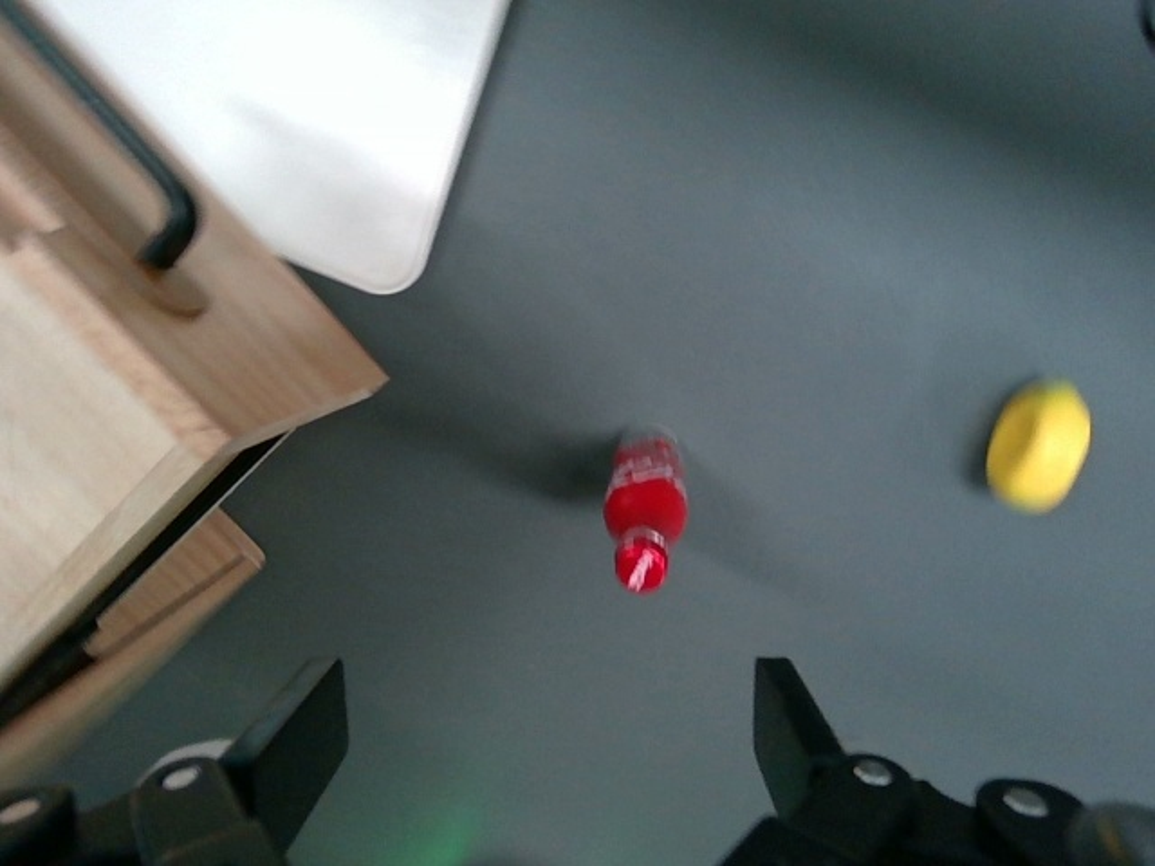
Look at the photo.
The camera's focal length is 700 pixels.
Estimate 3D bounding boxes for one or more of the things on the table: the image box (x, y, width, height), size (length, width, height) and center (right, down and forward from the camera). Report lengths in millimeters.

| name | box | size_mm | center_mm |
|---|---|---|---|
| red plastic bottle | [603, 428, 85, 166] | [46, 39, 191] | [45, 37, 451] |
| yellow lemon | [985, 381, 107, 131] | [89, 46, 52] | [320, 5, 481] |

